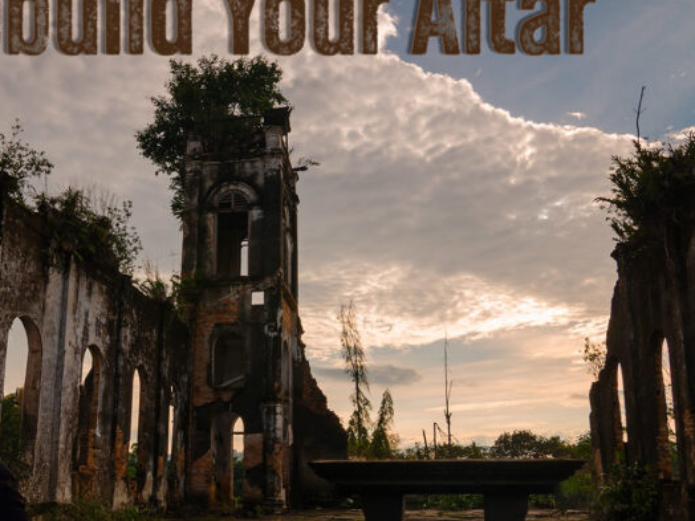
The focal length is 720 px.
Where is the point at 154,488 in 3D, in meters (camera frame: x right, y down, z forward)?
(-4.30, 5.08, 15.45)

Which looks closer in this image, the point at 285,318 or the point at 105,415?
the point at 105,415

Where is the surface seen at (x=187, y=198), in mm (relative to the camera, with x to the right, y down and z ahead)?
(-4565, -1764, 20215)

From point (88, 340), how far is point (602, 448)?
462 inches

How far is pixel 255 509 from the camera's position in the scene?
17.1 meters

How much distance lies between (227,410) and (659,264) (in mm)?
10510

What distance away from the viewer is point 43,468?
1069 cm

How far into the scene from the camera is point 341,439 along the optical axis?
2062 cm

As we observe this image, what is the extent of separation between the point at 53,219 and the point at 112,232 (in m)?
2.05

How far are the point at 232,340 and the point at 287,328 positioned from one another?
5.38ft

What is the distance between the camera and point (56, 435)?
11094mm

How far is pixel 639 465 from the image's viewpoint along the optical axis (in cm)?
1262

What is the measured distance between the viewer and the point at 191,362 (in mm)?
18417

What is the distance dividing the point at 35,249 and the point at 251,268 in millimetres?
8695

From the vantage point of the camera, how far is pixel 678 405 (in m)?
11.7

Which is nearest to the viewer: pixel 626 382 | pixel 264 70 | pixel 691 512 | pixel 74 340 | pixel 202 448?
pixel 691 512

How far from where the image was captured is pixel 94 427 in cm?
1269

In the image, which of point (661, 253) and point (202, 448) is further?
point (202, 448)

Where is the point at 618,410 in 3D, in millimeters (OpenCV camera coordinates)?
(5587, 3168, 15901)

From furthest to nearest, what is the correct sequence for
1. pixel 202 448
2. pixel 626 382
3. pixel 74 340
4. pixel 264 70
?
1. pixel 264 70
2. pixel 202 448
3. pixel 626 382
4. pixel 74 340

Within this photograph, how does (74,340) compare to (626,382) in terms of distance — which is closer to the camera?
(74,340)

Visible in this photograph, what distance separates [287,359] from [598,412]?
767 cm

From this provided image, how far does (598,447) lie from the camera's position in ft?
57.7
